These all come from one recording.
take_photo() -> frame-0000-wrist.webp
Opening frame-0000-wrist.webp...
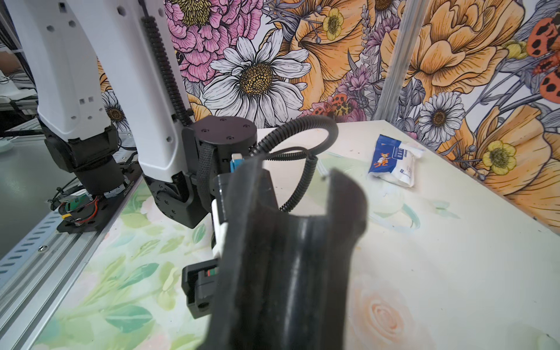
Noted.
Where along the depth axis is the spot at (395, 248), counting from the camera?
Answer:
0.288 metres
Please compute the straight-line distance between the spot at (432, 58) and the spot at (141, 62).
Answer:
0.661 metres
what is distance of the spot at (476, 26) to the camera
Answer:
0.411 metres
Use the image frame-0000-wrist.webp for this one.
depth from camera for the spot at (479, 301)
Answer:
0.232 metres
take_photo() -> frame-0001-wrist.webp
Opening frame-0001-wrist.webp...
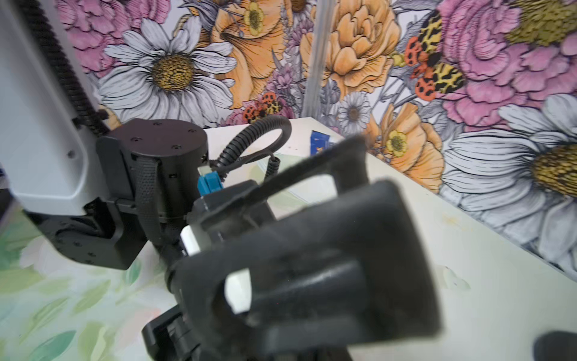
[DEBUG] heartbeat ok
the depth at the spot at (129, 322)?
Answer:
0.205 metres
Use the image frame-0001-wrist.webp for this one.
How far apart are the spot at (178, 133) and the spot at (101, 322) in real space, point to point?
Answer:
0.198 metres
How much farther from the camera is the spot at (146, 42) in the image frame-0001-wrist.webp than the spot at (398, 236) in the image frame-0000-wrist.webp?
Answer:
0.152 metres
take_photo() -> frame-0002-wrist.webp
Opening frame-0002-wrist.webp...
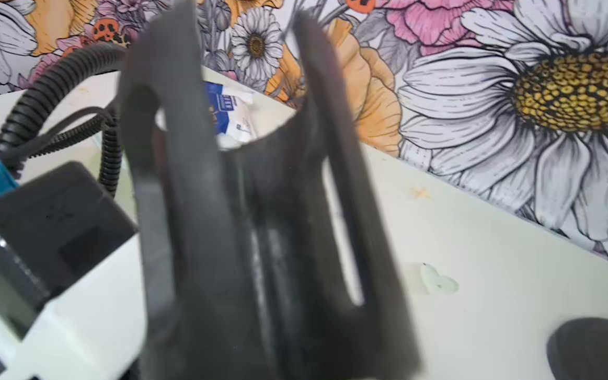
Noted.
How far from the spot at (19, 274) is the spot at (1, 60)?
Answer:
0.598 metres
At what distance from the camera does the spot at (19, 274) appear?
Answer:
0.059 metres
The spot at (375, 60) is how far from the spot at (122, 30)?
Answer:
0.454 metres
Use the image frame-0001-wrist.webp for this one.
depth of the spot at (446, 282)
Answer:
0.280 metres
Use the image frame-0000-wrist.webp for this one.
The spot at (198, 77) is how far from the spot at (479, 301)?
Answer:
0.706 metres
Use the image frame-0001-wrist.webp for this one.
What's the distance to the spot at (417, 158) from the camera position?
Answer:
0.486 metres
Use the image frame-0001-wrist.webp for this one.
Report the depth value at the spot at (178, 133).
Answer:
0.164 metres
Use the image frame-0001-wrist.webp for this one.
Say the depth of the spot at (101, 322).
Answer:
0.203 metres
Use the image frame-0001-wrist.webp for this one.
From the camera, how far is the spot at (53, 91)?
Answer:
0.131 metres
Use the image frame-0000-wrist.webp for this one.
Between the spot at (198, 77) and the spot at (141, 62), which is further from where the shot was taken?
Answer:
The spot at (198, 77)
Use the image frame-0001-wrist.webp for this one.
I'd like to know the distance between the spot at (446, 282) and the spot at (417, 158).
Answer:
0.296 metres
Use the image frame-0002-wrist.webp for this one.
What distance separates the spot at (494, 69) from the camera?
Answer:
0.467 metres
